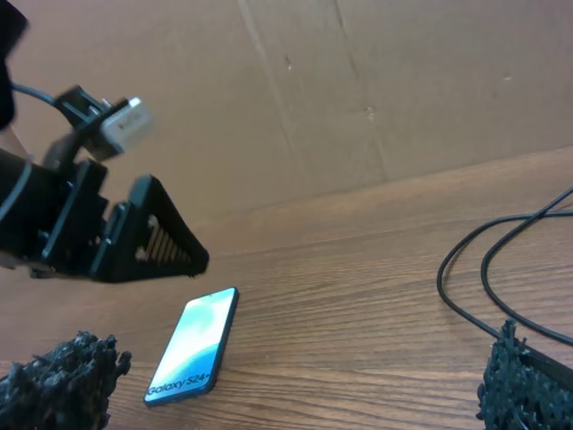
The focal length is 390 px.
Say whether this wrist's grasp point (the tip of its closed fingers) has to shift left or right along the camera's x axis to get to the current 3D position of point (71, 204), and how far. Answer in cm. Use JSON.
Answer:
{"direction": "left", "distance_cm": 12.2}

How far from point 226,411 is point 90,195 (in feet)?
0.738

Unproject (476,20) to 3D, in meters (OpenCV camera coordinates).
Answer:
(0.245, -0.250, 0.483)

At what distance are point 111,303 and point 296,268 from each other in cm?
32.8

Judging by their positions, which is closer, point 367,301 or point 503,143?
point 367,301

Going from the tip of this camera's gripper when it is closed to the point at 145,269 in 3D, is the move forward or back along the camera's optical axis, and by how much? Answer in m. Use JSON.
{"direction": "forward", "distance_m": 0.138}

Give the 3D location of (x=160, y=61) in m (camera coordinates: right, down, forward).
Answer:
(-0.221, -0.271, 0.690)

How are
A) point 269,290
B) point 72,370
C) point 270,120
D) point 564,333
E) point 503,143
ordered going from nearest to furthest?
point 72,370, point 564,333, point 269,290, point 503,143, point 270,120

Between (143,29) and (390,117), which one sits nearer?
(390,117)

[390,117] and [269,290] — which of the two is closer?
[269,290]

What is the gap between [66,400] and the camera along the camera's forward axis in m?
0.079

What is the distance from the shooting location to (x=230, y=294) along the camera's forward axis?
0.495 metres

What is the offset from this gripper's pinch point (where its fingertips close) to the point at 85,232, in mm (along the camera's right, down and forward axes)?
(-117, -25, 128)

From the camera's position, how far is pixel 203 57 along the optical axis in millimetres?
655

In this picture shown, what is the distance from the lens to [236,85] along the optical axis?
25.83 inches

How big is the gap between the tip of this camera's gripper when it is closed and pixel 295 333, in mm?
314

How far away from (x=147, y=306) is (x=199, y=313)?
0.133 meters

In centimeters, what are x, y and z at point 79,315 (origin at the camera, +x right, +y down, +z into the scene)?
(-33.5, 16.3, 64.0)

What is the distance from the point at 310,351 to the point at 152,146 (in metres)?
0.584

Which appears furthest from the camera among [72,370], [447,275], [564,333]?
[447,275]

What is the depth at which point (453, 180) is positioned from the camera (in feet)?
1.805

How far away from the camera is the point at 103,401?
9.2 cm

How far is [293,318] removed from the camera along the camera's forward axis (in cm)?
41.9

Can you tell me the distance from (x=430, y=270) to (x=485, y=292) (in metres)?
0.065

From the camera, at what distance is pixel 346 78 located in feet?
1.909

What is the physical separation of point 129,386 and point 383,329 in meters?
0.282

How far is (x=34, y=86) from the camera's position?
2.738 feet
